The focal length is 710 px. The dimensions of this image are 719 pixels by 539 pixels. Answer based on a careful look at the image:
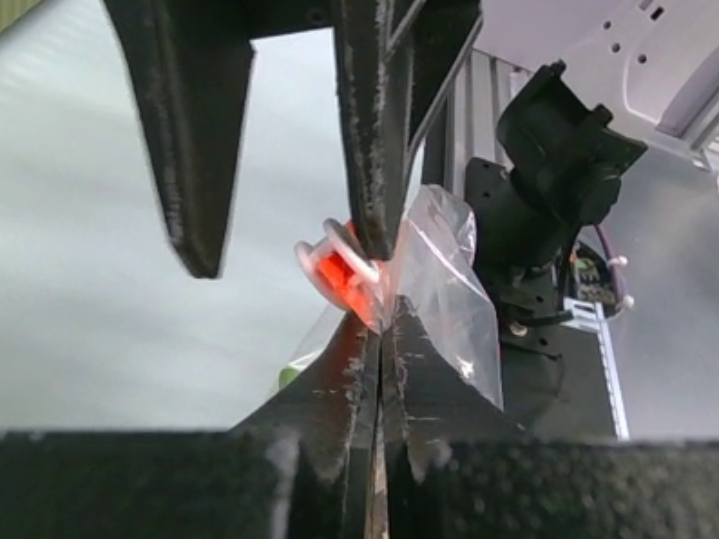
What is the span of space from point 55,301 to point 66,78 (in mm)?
205

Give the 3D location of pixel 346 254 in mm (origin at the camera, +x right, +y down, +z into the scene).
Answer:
(-2, -3, 141)

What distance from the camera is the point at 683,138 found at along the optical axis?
2.615ft

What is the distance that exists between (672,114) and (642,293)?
12.14 inches

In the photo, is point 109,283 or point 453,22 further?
point 109,283

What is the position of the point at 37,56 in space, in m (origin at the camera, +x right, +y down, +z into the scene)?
(-0.239, -0.158, 0.524)

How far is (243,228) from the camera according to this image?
1.580 ft

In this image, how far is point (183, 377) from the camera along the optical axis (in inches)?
15.51

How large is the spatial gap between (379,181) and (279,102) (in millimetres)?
481

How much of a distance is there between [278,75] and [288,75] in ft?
0.035

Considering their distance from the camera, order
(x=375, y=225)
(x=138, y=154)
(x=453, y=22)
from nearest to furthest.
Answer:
(x=375, y=225) < (x=453, y=22) < (x=138, y=154)

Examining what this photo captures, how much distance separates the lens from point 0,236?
1.355ft

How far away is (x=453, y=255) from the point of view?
184 mm

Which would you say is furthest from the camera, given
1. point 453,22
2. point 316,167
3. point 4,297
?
point 316,167

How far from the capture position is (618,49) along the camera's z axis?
0.408m

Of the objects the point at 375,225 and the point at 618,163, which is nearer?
the point at 375,225

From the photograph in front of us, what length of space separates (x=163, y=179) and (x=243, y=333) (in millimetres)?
294

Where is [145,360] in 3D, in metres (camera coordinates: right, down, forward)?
(-0.116, 0.049, 0.392)

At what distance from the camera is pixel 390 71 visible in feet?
0.429

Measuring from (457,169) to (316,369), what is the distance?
523 millimetres

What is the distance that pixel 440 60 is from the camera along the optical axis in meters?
0.171

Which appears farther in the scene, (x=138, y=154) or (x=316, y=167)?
(x=316, y=167)

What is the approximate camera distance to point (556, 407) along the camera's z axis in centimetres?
46.3
